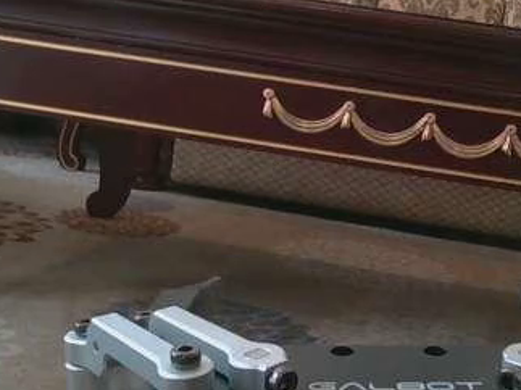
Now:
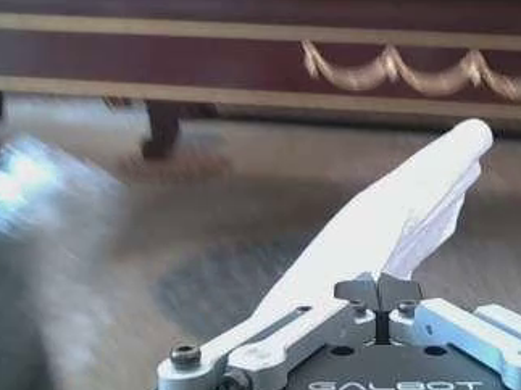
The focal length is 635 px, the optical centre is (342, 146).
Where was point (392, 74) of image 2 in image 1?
[345, 122]
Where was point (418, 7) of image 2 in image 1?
[378, 61]
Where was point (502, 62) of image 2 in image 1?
[454, 123]
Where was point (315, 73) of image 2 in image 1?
[270, 115]
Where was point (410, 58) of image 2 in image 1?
[366, 110]
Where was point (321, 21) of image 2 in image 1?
[284, 65]
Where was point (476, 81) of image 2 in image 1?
[427, 137]
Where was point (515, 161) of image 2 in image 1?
[464, 257]
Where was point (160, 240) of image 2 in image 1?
[89, 285]
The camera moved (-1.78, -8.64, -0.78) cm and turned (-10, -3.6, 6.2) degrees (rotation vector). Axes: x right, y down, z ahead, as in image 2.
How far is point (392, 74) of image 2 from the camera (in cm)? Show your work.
Same point in image 1: (345, 122)
Lens distortion: small
Corrected for the turn = (345, 122) rotated by (10, 3.6, -6.2) degrees = (377, 7)
Disparity in y = 7 - 74 = -67 px
Pixels from centre = 7 - 146 = -139 px
Depth = (focal length * move down - pixels from centre * move ahead) / disparity = (635 * (-8.64) - (-139) * (-0.78)) / (-67) = (-5486.4 - 108.42) / (-67) = -5594.82 / (-67) = 83.5 cm
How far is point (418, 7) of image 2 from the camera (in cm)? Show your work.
Same point in image 1: (378, 61)
Lens distortion: small
Corrected for the turn = (378, 61) rotated by (10, 3.6, -6.2) degrees = (404, -62)
Disparity in y = -62 - 7 = -69 px
Pixels from centre = -62 - 146 = -208 px
Depth = (focal length * move down - pixels from centre * move ahead) / disparity = (635 * (-8.64) - (-208) * (-0.78)) / (-69) = (-5486.4 - 162.24) / (-69) = -5648.64 / (-69) = 81.9 cm
